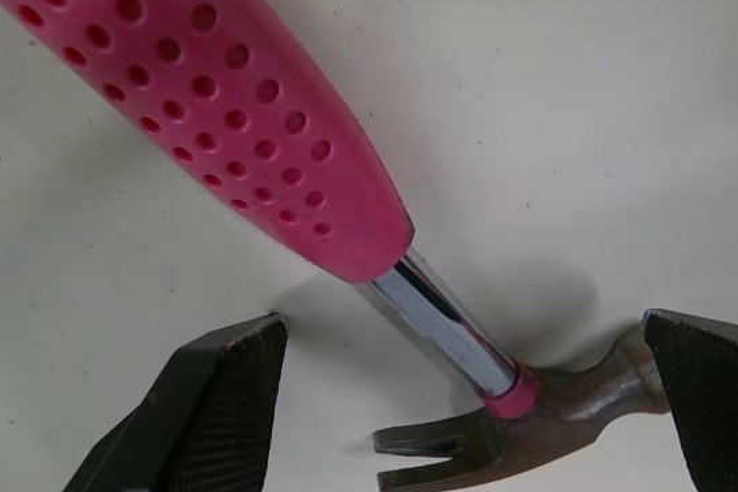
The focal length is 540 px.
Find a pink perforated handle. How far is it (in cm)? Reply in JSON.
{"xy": [177, 41], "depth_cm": 6.1}
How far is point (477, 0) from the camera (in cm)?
7.3
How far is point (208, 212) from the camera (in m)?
0.086
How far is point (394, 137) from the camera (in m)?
0.082
